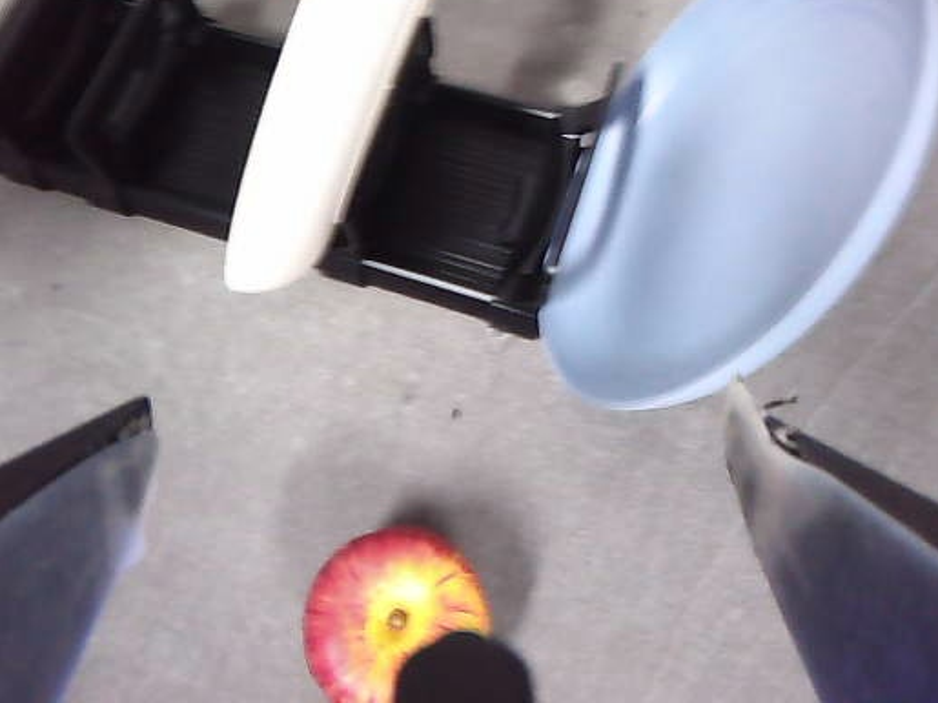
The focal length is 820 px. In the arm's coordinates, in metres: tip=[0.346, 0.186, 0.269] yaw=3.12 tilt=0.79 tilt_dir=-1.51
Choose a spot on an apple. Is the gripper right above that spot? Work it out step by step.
Apple: at (396, 589)
Going straight down, the gripper lands at: (485, 552)
Offset right in the image ≈ -0.032 m
Offset up in the image ≈ -0.018 m
Image right, in the arm's axes = (cos(yaw), sin(yaw)) = (cos(3.12), sin(3.12)) = (-1.000, 0.022)
Image up, in the arm's axes = (-sin(yaw), cos(yaw)) = (-0.022, -1.000)
Move = offset right * image right + offset up * image up = -0.032 * (-1.000, 0.022) + (-0.018) * (-0.022, -1.000) = (0.032, 0.017) m
Goal = tip + move = (0.346, 0.186) + (0.032, 0.017) = (0.378, 0.203) m
Distance to move = sqrt(0.032^2 + 0.017^2) = 0.036 m
Lined up (within 0.02 m)? 0.036 >= 0.02, so no
